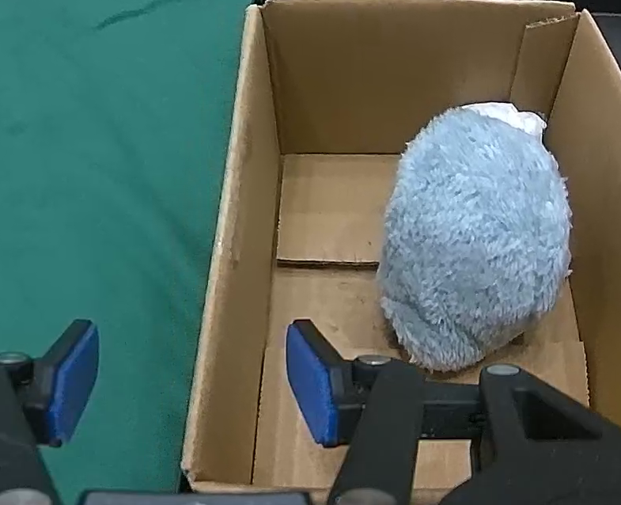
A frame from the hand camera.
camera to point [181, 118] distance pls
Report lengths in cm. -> 35.6 centimeters
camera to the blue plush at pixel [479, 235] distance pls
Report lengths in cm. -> 19.4 centimeters
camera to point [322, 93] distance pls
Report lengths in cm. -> 27.4 centimeters
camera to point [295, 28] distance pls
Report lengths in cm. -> 24.5 centimeters
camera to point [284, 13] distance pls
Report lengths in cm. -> 23.8 centimeters
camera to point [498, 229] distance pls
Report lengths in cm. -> 19.1 centimeters
